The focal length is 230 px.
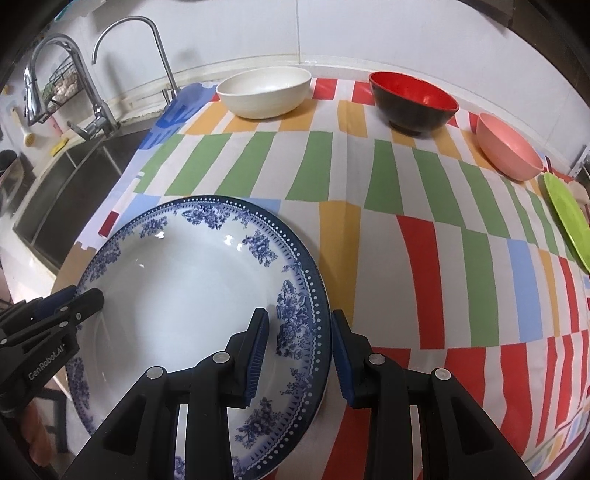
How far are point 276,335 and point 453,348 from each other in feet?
0.411

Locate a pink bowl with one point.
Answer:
(509, 146)

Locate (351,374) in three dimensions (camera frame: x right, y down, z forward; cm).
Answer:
(1.9, 4.2, 7.1)

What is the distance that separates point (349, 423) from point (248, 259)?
125 millimetres

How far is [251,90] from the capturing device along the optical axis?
0.274 meters

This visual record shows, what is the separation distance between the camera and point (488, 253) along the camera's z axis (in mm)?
158

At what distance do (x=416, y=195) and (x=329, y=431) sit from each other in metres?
0.206

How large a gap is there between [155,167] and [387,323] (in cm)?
29.4

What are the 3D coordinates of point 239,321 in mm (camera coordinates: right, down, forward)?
(-36, 41, 132)

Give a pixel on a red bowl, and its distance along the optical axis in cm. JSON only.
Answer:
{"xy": [415, 102], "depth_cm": 17.5}

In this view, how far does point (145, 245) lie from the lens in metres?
0.161

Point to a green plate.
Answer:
(570, 218)

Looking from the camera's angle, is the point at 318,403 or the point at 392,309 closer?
the point at 318,403

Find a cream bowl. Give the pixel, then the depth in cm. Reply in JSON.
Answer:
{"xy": [266, 92], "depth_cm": 20.4}

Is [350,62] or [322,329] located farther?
[350,62]

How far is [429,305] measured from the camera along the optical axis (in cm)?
14.2

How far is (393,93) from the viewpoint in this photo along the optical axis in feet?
0.598

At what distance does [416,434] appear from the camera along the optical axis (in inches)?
3.80

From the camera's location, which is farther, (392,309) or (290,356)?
(392,309)

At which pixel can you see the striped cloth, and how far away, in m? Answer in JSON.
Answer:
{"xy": [424, 207], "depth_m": 0.184}

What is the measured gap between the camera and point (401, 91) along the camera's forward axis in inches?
9.38

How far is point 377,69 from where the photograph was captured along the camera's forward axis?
28.3 centimetres
